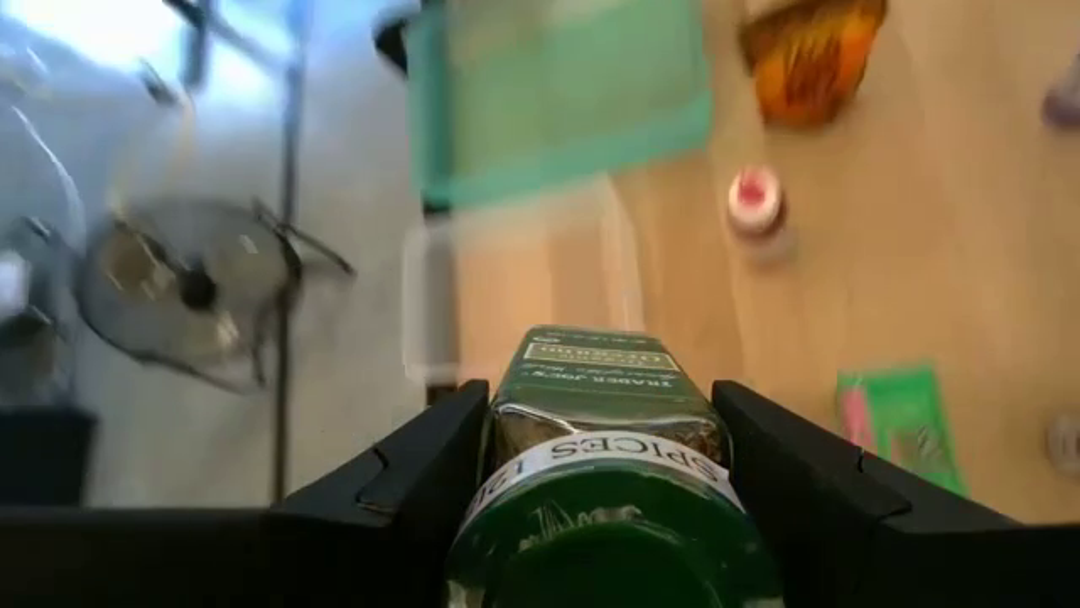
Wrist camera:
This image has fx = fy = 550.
The answer for where the green tray at (561, 92) is vertically in the image relative to the small red-lidded container at (755, 196) is up.
the depth move for the green tray at (561, 92) to reach the green lid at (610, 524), relative to the camera, is closer
As the camera sees it, getting the small red-lidded container at (755, 196) to the green lid at (610, 524) takes a move of 10.8 cm to the left, 8.8 cm down and 23.4 cm back.
